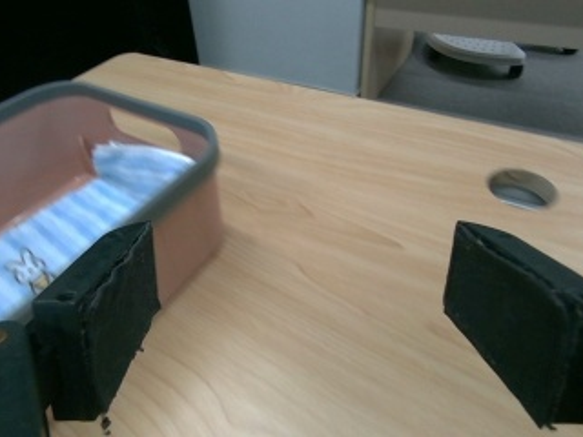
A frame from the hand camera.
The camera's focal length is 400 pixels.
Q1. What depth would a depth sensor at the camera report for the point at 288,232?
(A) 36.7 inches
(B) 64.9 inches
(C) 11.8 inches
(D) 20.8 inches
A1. C

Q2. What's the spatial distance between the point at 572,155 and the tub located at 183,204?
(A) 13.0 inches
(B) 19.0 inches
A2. A

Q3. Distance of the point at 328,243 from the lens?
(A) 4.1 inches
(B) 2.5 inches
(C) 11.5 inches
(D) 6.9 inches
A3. C

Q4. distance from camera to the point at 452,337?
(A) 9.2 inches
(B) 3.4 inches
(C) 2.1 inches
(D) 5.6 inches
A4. A

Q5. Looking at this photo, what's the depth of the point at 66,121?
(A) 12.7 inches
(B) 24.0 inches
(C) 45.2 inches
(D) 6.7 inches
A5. A

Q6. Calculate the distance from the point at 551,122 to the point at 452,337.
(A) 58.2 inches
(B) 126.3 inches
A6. A

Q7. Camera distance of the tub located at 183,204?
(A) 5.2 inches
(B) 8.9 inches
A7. B

